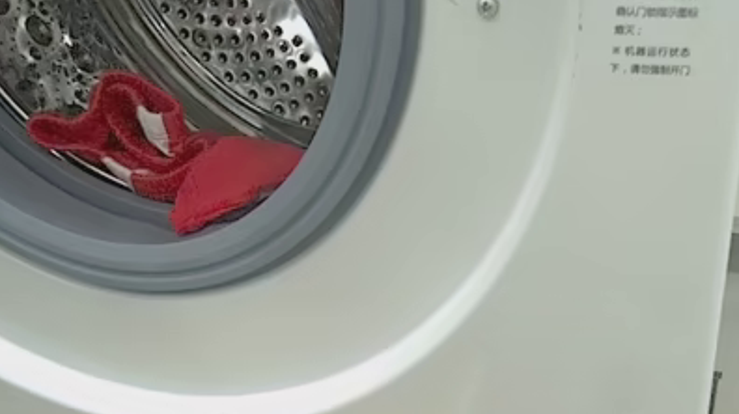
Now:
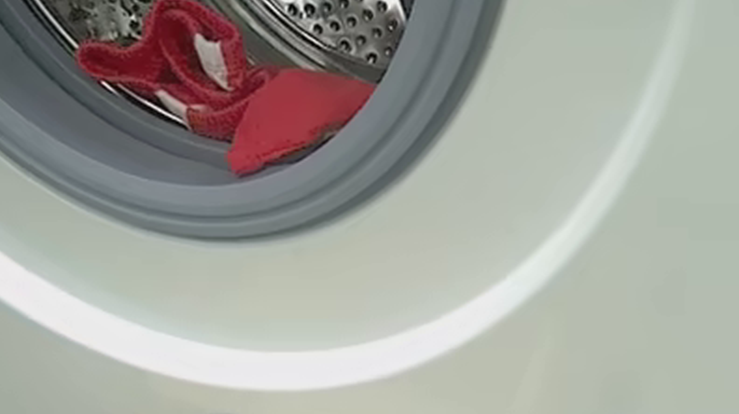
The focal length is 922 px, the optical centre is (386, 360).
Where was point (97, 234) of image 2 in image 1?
[48, 290]
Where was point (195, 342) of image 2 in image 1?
[142, 388]
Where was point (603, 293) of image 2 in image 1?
[510, 334]
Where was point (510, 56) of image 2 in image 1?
[419, 128]
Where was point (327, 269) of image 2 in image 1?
[264, 318]
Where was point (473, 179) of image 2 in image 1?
[392, 235]
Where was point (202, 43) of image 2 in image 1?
[145, 114]
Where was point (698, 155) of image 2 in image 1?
[583, 212]
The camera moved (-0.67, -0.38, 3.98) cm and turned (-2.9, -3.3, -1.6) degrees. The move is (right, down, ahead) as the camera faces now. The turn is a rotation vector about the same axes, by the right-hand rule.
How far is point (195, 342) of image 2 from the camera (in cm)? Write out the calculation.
Match in image 1: (142, 388)
Lens distortion: small
Without the rotation = (142, 388) rotated by (2.9, 3.3, 1.6) degrees = (198, 335)
Disparity in y = 335 - 342 = -7 px, too small to triangulate
Estimated depth ~ 48.2 cm
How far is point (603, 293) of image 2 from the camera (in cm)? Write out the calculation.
Match in image 1: (510, 334)
Lens distortion: small
Without the rotation = (510, 334) rotated by (2.9, 3.3, 1.6) degrees = (566, 291)
Disparity in x = 566 - 603 = -37 px
Pixels from centre = 566 - 386 = 180 px
Depth = (focal length * move right - pixels from centre * move ahead) / disparity = (922 * (-0.67) - 180 * 3.98) / (-37) = (-617.74 - 716.4) / (-37) = -1334.14 / (-37) = 36.1 cm
